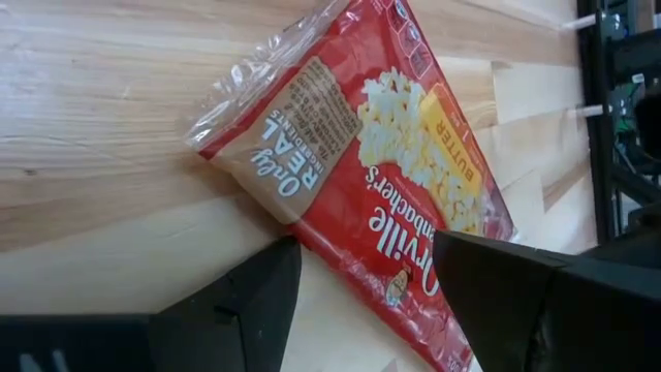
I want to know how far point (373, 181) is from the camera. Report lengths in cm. 11.1 cm
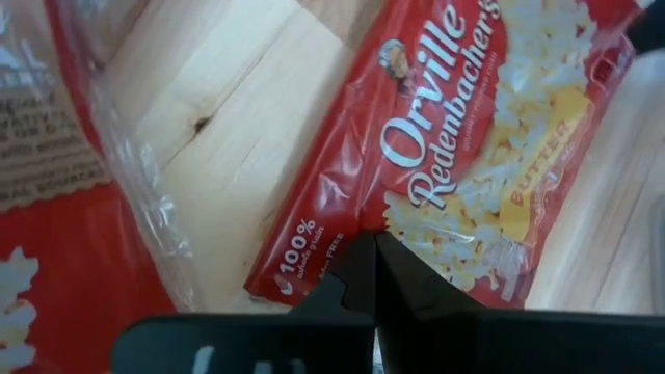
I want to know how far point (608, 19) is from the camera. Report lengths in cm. 13.1 cm
